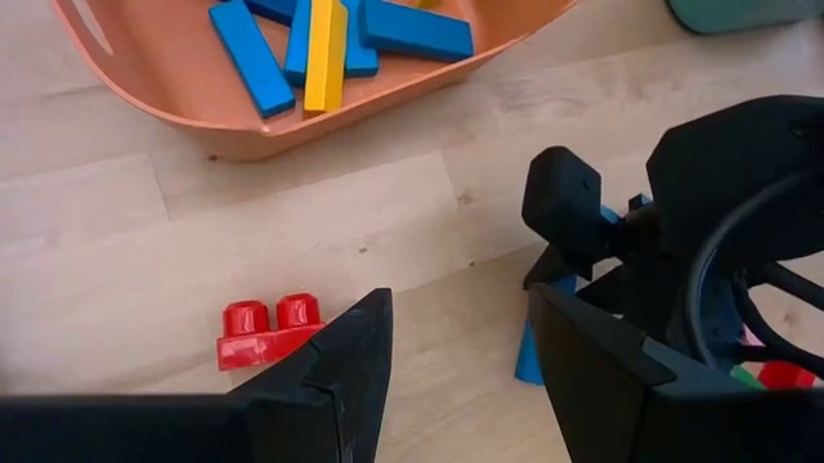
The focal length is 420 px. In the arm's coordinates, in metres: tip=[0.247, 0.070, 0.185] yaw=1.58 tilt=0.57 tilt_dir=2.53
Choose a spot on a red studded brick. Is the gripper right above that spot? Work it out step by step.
Red studded brick: pixel (269, 331)
Going straight down, the gripper lands at: (334, 292)
Error right in the picture ≈ -0.042 m
Error up in the picture ≈ -0.022 m
Picture right, in the arm's axes = (cos(yaw), sin(yaw)) = (cos(1.58), sin(1.58)) = (-0.009, 1.000)
Picture up, in the arm's axes = (-sin(yaw), cos(yaw)) = (-1.000, -0.009)
Move = error right × picture right + error up × picture up = -0.042 × (-0.009, 1.000) + (-0.022) × (-1.000, -0.009) = (0.022, -0.042) m
Goal = tip + move = (0.247, 0.070) + (0.022, -0.042) = (0.269, 0.028) m
Distance to move = √(0.022² + (-0.042)²) = 0.047 m
Lined up (within 0.02 m)? 0.047 ≥ 0.02, so no
